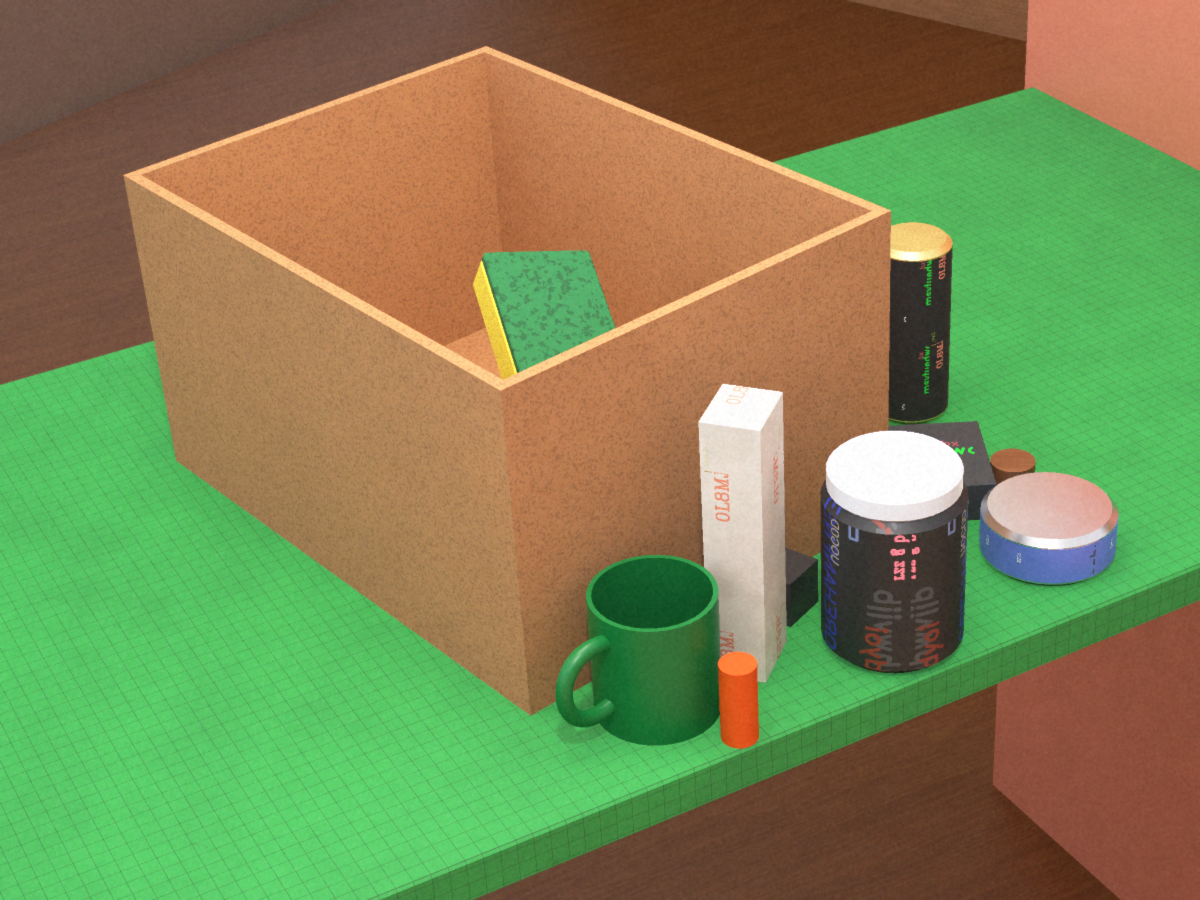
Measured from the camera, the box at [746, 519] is 126 centimetres away.
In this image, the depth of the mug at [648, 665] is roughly 124 centimetres.
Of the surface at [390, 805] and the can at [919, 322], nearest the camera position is the surface at [390, 805].
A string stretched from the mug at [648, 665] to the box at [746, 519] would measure 10 centimetres.
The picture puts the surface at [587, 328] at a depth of 141 centimetres.
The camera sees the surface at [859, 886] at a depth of 237 centimetres.
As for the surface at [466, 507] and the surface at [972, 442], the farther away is the surface at [972, 442].
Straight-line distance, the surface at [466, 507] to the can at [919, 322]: 40 centimetres.
